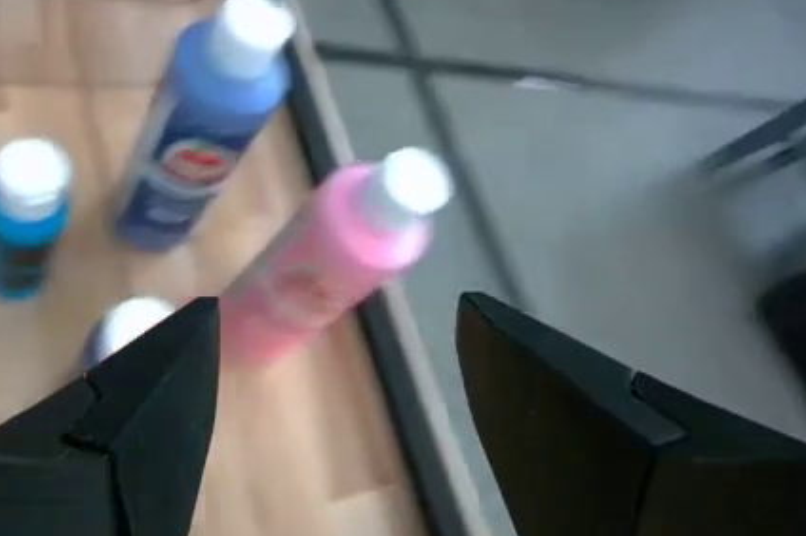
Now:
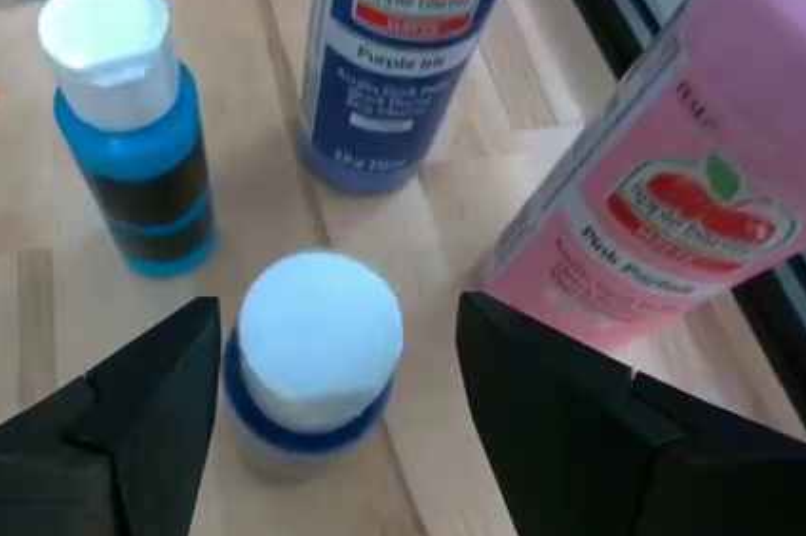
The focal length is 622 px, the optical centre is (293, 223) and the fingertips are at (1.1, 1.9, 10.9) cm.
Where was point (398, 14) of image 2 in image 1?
[185, 170]
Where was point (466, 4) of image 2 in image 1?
[221, 171]
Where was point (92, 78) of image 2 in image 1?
[24, 201]
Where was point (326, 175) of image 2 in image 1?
[128, 238]
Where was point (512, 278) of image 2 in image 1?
[236, 309]
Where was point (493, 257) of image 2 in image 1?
[227, 295]
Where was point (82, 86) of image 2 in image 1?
[17, 203]
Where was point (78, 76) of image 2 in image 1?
[18, 199]
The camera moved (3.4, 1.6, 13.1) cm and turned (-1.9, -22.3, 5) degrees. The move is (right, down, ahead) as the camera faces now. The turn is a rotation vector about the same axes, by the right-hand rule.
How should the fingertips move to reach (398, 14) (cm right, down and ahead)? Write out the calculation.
Same point in image 1: (185, 170)
Lens distortion: small
With the camera's turn undone = (185, 170) rotated by (1.9, 22.3, -5) degrees = (425, 147)
Parallax in y = 147 - 14 = 133 px
Pixels from centre = 147 - 223 = -76 px
Depth = (focal length · move down - pixels from centre · move ahead) / parallax = (622 · 1.6 - (-76) · 13.1) / 133 = (995.2 - (-995.6)) / 133 = 1990.8 / 133 = 15.0 cm
Right of the camera = (x - centre x) · depth / focal length = (398 - 293) · 15.0 / 622 = 2.5 cm
Down from the camera = (y - centre y) · depth / focal length = (14 - 223) · 15.0 / 622 = -5.0 cm
From the fingertips = (right, down, depth) - fingertips = (2.5, -5.0, 15.0) - (1.1, 1.9, 10.9) = (1.4, -6.9, 4.1) cm
If I closed now, would that point be between the fingertips? no
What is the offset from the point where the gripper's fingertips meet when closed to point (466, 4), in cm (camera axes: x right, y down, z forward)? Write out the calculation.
Same point in image 1: (221, 171)
Lens distortion: small
With the camera's turn undone = (221, 171) rotated by (1.9, 22.3, -5) degrees = (462, 144)
Parallax in y = 144 - 4 = 140 px
Pixels from centre = 144 - 223 = -79 px
Depth = (focal length · move down - pixels from centre · move ahead) / parallax = (622 · 1.6 - (-79) · 13.1) / 140 = (995.2 - (-1034.9)) / 140 = 2030.1 / 140 = 14.5 cm
Right of the camera = (x - centre x) · depth / focal length = (466 - 293) · 14.5 / 622 = 4.0 cm
Down from the camera = (y - centre y) · depth / focal length = (4 - 223) · 14.5 / 622 = -5.1 cm
From the fingertips = (right, down, depth) - fingertips = (4.0, -5.1, 14.5) - (1.1, 1.9, 10.9) = (2.9, -7.0, 3.6) cm
If I closed now, would that point be between the fingertips? no
